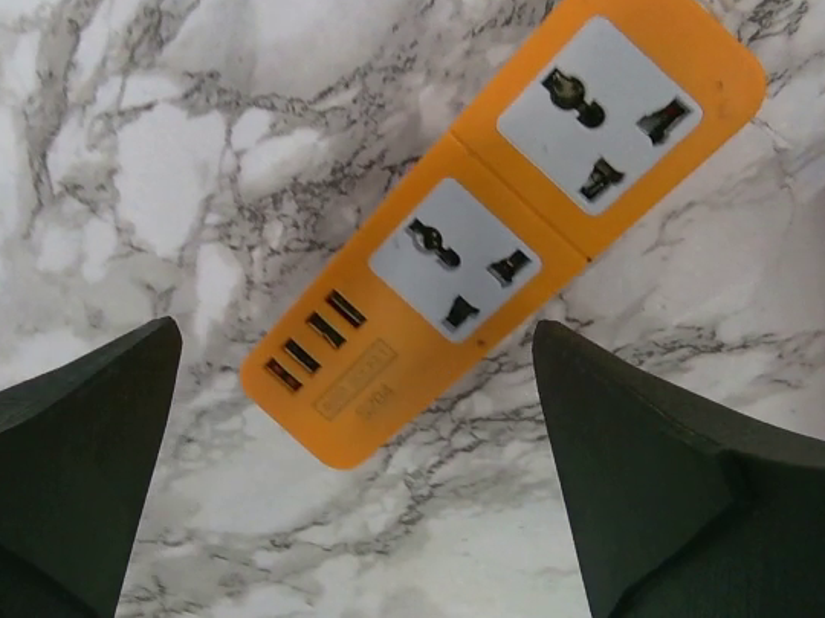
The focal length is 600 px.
What does the orange power strip measure lengthwise (millimetres)? Roughly is fine. Return JSON.
Answer: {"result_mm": 157}
How much jaw opening does the orange power strip require (millimetres)? Roughly is fine. Return JSON.
Answer: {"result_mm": 48}
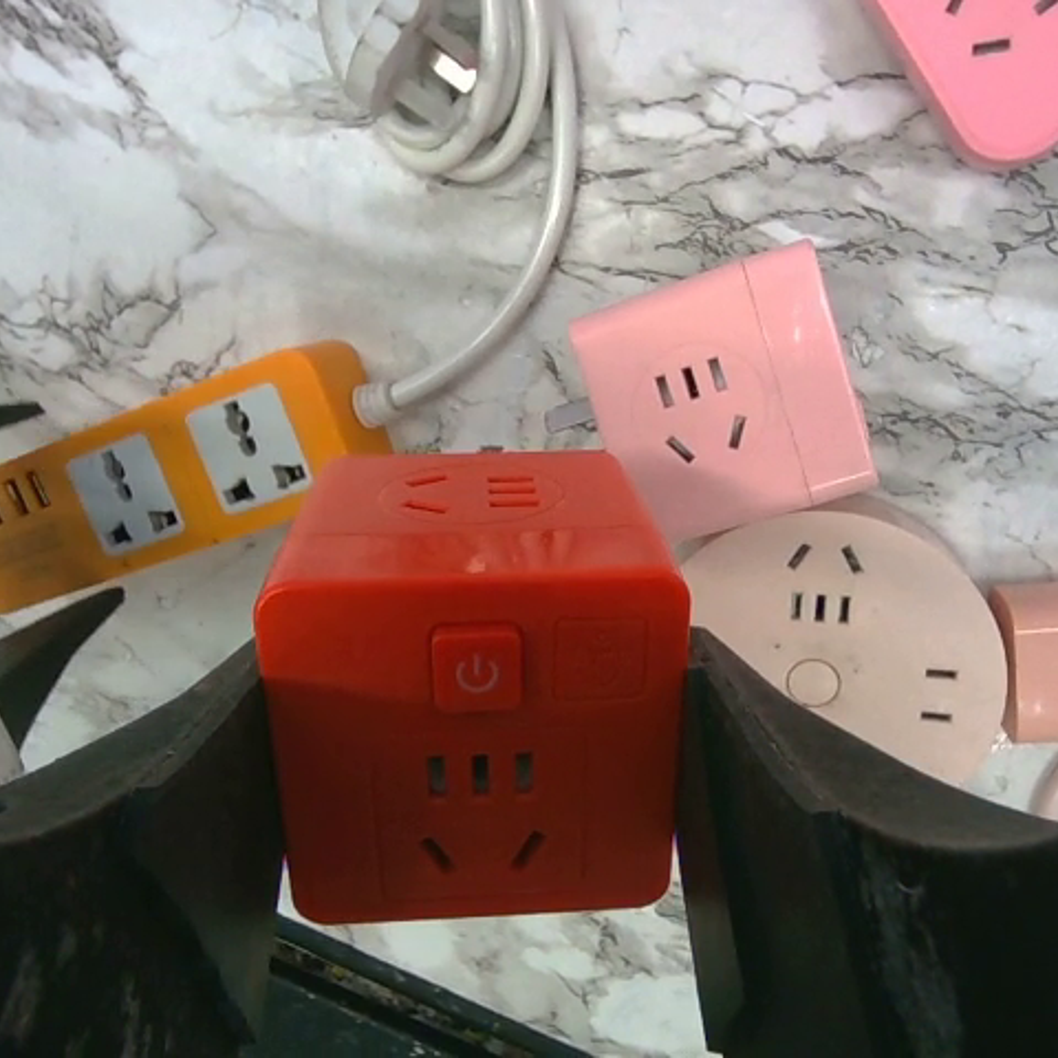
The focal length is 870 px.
How much jaw opening does the pink cube adapter at (728, 408) require (millimetres)? Roughly is fine. Return JSON.
Answer: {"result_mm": 57}
